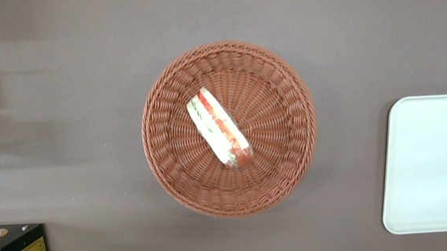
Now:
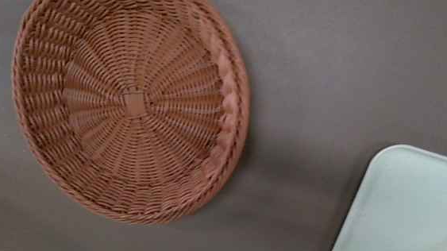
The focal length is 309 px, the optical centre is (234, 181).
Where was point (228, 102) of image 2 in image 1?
[293, 108]
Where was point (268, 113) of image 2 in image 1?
[316, 108]
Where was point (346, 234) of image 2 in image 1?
[390, 168]
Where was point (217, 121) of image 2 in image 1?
[287, 124]
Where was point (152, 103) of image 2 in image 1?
[240, 128]
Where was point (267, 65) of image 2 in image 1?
[306, 79]
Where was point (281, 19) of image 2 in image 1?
[306, 48]
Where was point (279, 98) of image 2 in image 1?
[320, 96]
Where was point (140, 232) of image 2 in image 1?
[249, 225]
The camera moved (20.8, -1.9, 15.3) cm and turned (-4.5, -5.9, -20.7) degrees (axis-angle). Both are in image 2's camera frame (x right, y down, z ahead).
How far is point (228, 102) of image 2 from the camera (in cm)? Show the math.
In image 1: (293, 108)
Lens distortion: small
Without the rotation = (293, 108) rotated by (4.5, 5.9, 20.7) degrees = (355, 113)
Disparity in x = 355 − 228 = 127 px
Pixels from centre = 355 − 234 = 121 px
Depth = (focal length × move right − pixels from centre × move ahead) / disparity = (309 × 20.8 − 121 × 15.3) / 127 = (6427.2 − 1851.3) / 127 = 4575.9 / 127 = 36.0 cm
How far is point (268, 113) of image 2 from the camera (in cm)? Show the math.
In image 1: (316, 108)
Lens distortion: small
Without the rotation = (316, 108) rotated by (4.5, 5.9, 20.7) degrees = (379, 121)
Disparity in x = 379 − 268 = 111 px
Pixels from centre = 379 − 234 = 145 px
Depth = (focal length × move right − pixels from centre × move ahead) / disparity = (309 × 20.8 − 145 × 15.3) / 111 = (6427.2 − 2218.5) / 111 = 4208.7 / 111 = 37.9 cm
